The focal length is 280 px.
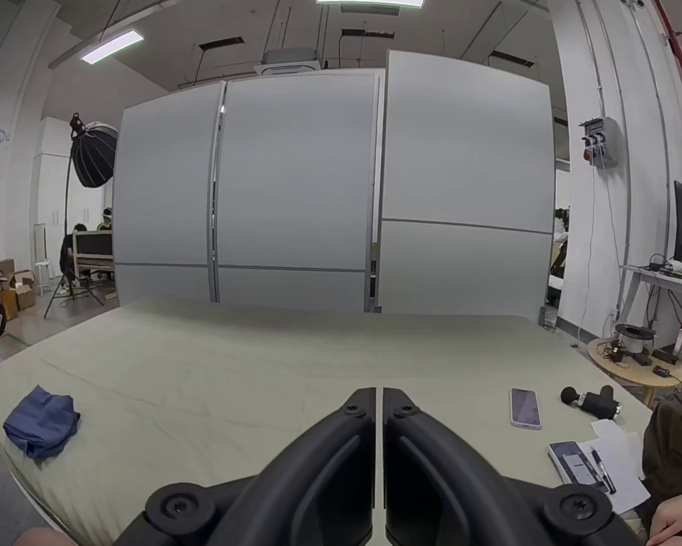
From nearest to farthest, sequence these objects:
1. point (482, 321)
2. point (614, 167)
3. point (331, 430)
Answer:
1. point (331, 430)
2. point (482, 321)
3. point (614, 167)

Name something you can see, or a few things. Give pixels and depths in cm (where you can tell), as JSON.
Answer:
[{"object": "pale green sheet-covered table", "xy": [222, 390], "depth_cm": 63.8}, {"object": "black pen", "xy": [603, 470]}, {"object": "short-sleeved shirt", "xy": [40, 428]}, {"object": "black handheld massage gun", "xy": [591, 402], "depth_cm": 45.5}, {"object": "white-edged smartphone", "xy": [526, 408], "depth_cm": 52.5}]

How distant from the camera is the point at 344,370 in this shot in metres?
0.759

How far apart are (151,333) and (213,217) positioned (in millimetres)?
970

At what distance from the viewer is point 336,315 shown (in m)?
1.222

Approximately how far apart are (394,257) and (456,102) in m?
1.057

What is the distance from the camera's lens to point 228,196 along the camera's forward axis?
1.652 metres

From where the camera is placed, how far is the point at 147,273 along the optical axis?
69.89 inches

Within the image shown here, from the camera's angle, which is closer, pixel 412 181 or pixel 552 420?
pixel 552 420

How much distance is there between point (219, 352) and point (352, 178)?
1.184 metres

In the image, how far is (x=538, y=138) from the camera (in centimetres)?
143.2

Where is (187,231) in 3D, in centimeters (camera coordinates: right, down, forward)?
(-101.8, -26.7, 170.2)

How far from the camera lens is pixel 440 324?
1.112 metres

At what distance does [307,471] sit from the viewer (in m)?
0.063

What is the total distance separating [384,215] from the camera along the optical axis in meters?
1.590

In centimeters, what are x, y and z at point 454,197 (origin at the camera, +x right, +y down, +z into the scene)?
(66.4, -45.5, 154.5)

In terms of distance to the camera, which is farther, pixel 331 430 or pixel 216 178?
pixel 216 178

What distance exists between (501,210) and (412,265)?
0.676 metres
